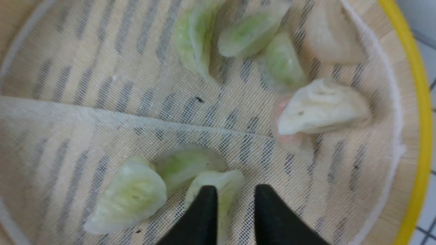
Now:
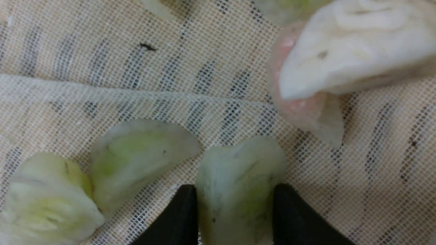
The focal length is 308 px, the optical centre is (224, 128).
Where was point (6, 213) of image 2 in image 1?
[109, 191]
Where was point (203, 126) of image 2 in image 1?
[229, 149]
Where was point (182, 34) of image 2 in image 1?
[220, 93]
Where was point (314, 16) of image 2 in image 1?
[297, 92]
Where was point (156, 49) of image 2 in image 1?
[204, 101]
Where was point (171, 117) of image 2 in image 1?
[209, 143]
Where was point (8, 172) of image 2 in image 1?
[98, 172]
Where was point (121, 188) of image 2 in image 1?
[179, 182]
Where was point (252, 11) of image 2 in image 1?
[261, 83]
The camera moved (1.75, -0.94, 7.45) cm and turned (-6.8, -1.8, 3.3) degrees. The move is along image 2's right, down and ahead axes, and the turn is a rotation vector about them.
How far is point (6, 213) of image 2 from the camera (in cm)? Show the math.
Match in image 1: (109, 191)
Lens distortion: small
With the camera's turn undone = (109, 191) rotated by (6.8, 1.8, -3.3) degrees = (125, 159)
Parallax in x = 125 - 6 = 119 px
Pixels from centre = 125 - 224 = -99 px
Depth = (focal length * move right - pixels from centre * move ahead) / parallax = (308 * 1.75 - (-99) * 7.45) / 119 = (539 - (-737.55)) / 119 = 1276.55 / 119 = 10.7 cm
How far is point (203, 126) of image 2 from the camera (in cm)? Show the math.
Match in image 1: (229, 149)
Lens distortion: small
With the camera's turn undone = (229, 149) rotated by (6.8, 1.8, -3.3) degrees = (239, 112)
Parallax in x = 239 - 203 = 36 px
Pixels from centre = 239 - 224 = 15 px
Depth = (focal length * move right - pixels from centre * move ahead) / parallax = (308 * 1.75 - 15 * 7.45) / 36 = (539 - 111.75) / 36 = 427.25 / 36 = 11.9 cm
